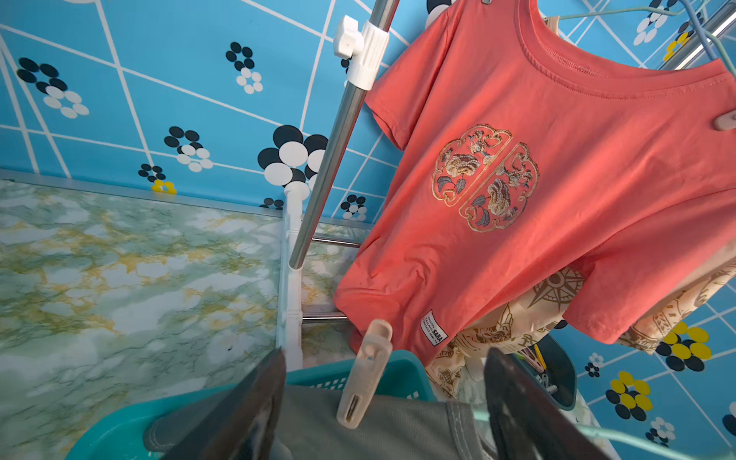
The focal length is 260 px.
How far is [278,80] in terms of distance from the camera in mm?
431

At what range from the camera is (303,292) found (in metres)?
0.481

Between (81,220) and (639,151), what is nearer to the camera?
(639,151)

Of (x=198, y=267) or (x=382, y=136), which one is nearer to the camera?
(x=198, y=267)

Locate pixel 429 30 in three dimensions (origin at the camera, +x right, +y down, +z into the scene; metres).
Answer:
(0.077, -0.271, 0.401)

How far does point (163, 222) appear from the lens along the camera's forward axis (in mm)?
439

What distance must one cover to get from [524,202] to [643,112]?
0.458ft

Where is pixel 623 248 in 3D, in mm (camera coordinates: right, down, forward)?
(277, 35, 293)

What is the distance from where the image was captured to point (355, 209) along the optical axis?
682 millimetres

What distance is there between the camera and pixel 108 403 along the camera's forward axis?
0.285m

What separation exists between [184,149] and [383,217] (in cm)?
37.5

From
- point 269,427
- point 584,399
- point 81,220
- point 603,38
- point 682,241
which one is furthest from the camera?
point 584,399

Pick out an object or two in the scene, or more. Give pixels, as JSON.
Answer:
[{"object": "beige clothespin", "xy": [365, 374]}]

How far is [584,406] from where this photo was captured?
63.2cm

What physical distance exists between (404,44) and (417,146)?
0.551ft

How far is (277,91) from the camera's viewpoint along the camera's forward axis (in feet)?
1.453

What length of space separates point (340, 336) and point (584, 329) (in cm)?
36.0

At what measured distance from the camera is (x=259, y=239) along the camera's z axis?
50.8 centimetres
